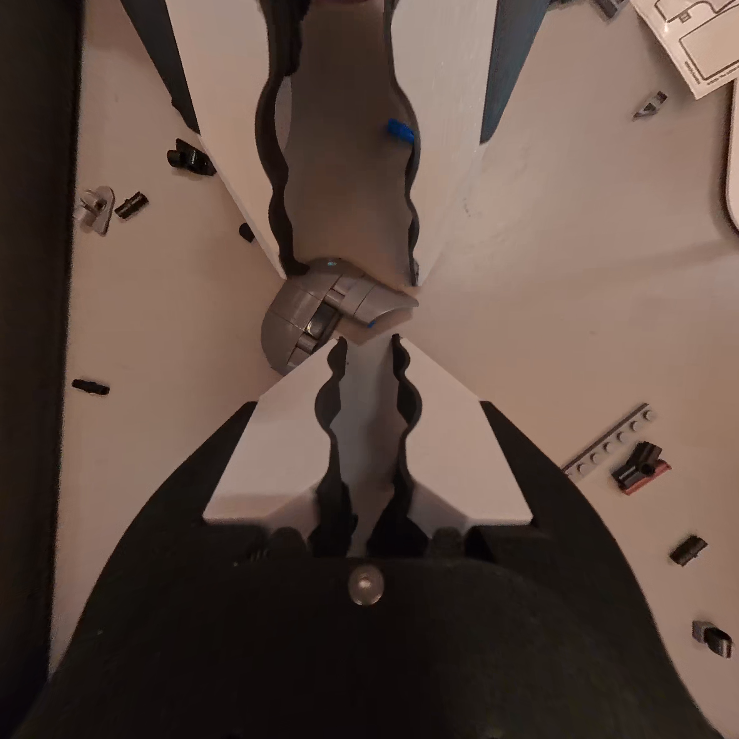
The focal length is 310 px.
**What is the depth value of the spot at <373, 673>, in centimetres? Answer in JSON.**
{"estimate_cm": 4.1}

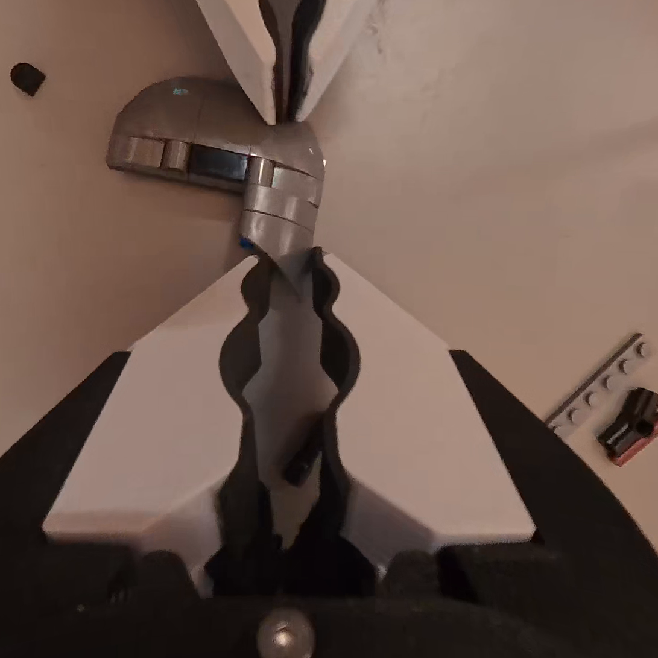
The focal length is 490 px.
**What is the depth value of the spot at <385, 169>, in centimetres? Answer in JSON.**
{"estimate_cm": 15.9}

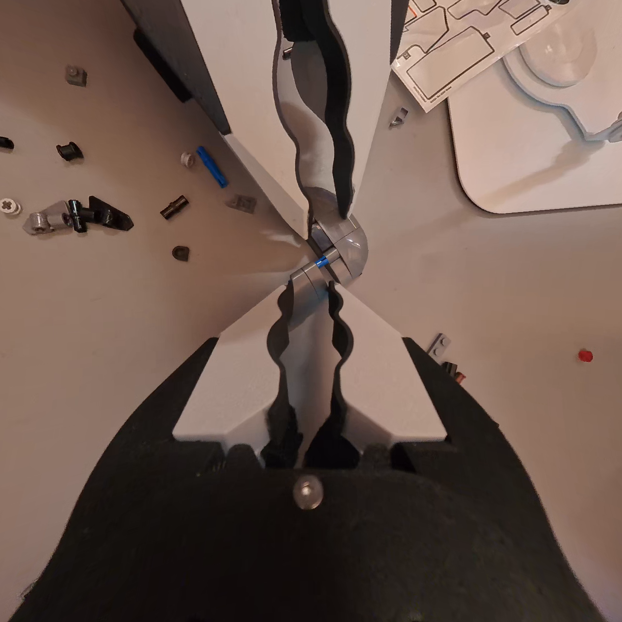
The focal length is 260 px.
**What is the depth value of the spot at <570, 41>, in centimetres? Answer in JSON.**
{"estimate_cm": 18.2}

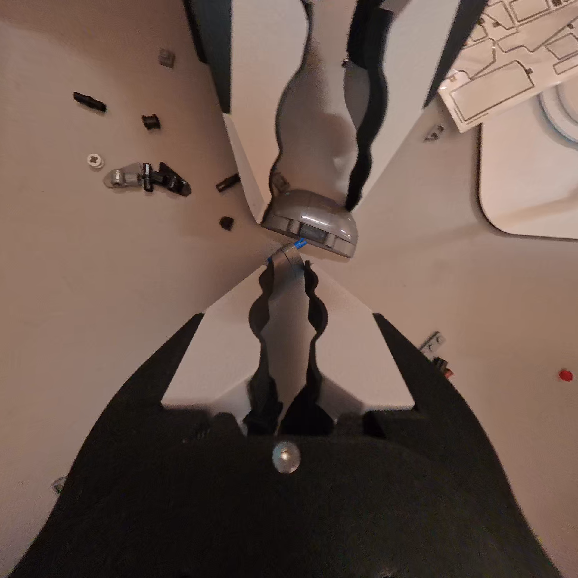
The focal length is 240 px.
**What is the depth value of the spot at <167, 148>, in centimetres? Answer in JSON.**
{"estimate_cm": 15.5}

